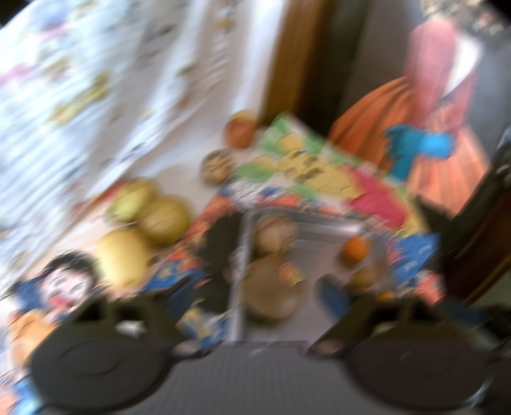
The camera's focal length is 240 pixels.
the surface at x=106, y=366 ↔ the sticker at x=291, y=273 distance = 6.9 in.
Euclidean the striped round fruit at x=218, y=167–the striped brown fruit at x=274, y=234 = 5.6 in.
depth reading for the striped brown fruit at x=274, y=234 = 10.1 in.
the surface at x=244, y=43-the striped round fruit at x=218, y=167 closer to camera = The striped round fruit at x=218, y=167.
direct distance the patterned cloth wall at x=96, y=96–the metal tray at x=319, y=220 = 12.3 in.
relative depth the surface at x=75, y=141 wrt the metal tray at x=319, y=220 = -6.5 in.
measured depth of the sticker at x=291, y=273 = 8.0 in.
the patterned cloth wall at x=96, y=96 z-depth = 6.2 in.
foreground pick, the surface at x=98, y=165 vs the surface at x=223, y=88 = The surface at x=98, y=165.
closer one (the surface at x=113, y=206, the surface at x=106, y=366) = The surface at x=106, y=366.
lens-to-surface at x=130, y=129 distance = 9.5 in.
